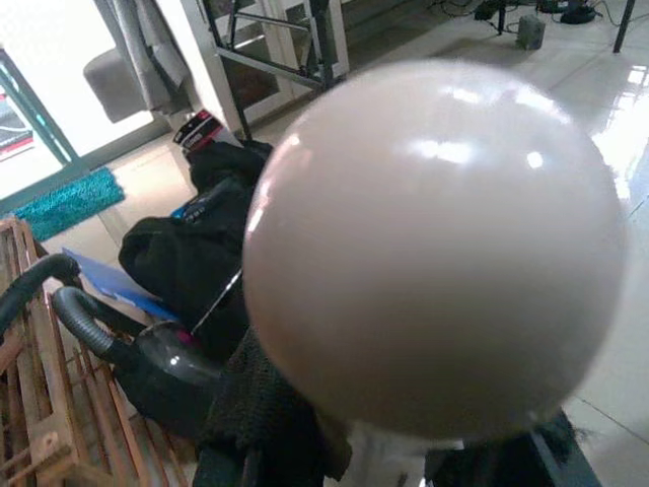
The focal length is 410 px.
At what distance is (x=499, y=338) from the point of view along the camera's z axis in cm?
5.1

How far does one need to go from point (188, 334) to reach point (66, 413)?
310 mm

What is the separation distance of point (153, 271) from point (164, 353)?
6.53 inches

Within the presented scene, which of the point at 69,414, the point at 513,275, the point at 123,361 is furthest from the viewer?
the point at 123,361

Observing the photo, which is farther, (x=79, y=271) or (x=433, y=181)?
(x=79, y=271)

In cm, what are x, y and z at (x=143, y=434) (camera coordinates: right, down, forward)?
(-32.6, 33.6, 74.1)

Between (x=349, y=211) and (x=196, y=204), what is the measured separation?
3.417 feet

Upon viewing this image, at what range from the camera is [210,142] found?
1.136 meters

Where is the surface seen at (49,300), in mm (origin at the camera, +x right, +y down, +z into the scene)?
(-446, 88, 669)

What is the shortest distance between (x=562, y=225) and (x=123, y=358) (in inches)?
29.31

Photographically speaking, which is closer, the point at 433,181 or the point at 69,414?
the point at 433,181

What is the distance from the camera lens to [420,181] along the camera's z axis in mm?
51

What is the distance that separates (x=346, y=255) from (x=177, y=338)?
2.522 feet

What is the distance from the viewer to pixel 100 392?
0.653m

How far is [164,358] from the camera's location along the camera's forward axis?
0.717 meters

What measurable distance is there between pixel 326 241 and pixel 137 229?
887 mm

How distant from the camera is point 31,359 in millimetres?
544

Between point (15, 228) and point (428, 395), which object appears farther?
point (15, 228)

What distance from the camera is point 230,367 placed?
0.073 m

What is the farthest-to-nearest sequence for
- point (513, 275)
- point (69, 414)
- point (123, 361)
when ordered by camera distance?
point (123, 361) > point (69, 414) > point (513, 275)

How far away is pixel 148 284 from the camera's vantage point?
0.806 m

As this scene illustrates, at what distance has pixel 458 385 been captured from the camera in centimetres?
5.3

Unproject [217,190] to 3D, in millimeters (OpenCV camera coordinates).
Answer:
(-276, -140, 1058)
